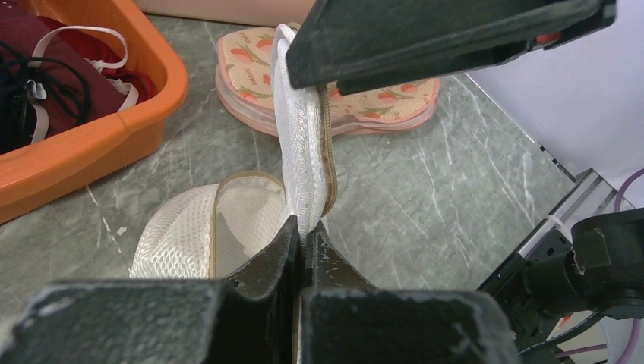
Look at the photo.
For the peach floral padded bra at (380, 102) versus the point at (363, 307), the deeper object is the peach floral padded bra at (380, 102).
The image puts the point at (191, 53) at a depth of 17.2 in.
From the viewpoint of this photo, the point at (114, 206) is 12.4 in away.
